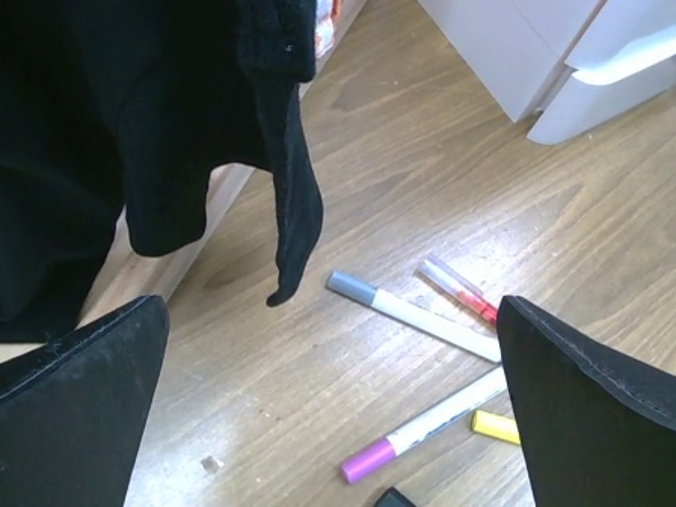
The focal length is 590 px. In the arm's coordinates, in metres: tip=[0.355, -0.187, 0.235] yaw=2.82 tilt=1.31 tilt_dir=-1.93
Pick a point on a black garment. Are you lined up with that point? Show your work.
Black garment: pixel (91, 36)
Going straight down, the gripper lands at: (298, 421)
Gap right in the picture ≈ -0.074 m
Gap up in the picture ≈ 0.085 m
Picture right, in the arm's axes = (cos(yaw), sin(yaw)) = (cos(2.82), sin(2.82)) = (-0.949, 0.316)
Picture up, in the arm's axes = (-sin(yaw), cos(yaw)) = (-0.316, -0.949)
Move = gap right × picture right + gap up × picture up = -0.074 × (-0.949, 0.316) + 0.085 × (-0.316, -0.949) = (0.043, -0.104) m
Target = tip + move = (0.355, -0.187) + (0.043, -0.104) = (0.398, -0.291) m
Length of the move = √(0.043² + (-0.104)²) = 0.113 m
Lined up (within 0.02 m)? 0.113 ≥ 0.02, so no
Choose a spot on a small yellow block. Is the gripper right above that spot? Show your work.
Small yellow block: pixel (488, 424)
Going straight down, the gripper lands at: (298, 421)
Gap right in the picture ≈ 0.111 m
Gap up in the picture ≈ -0.002 m
Picture right, in the arm's axes = (cos(yaw), sin(yaw)) = (cos(2.82), sin(2.82)) = (-0.949, 0.316)
Picture up, in the arm's axes = (-sin(yaw), cos(yaw)) = (-0.316, -0.949)
Move = gap right × picture right + gap up × picture up = 0.111 × (-0.949, 0.316) + (-0.002) × (-0.316, -0.949) = (-0.105, 0.037) m
Target = tip + move = (0.355, -0.187) + (-0.105, 0.037) = (0.250, -0.150) m
Length of the move = √((-0.105)² + 0.037²) = 0.111 m
Lined up (within 0.02 m)? 0.111 ≥ 0.02, so no
